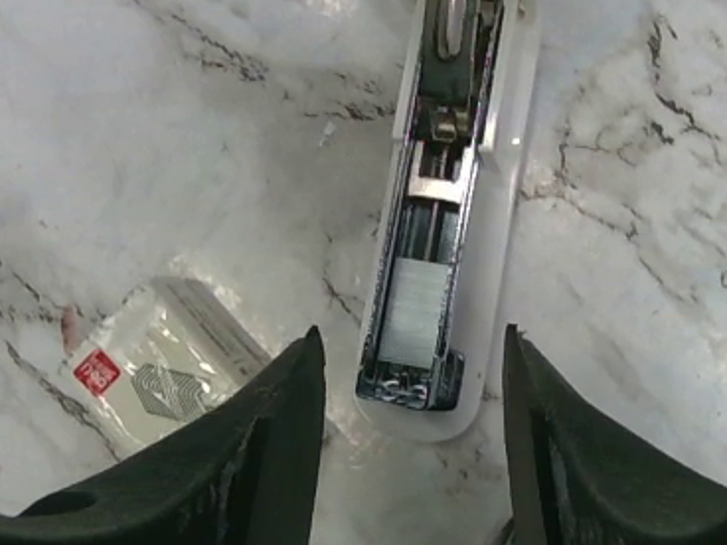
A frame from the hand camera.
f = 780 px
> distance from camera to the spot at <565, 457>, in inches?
3.4 inches
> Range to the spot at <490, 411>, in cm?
17.8 centimetres
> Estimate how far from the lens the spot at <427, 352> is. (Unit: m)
0.158 metres
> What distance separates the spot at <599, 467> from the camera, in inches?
3.3 inches
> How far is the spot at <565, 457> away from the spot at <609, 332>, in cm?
9.1 centimetres
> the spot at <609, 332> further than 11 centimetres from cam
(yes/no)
Yes
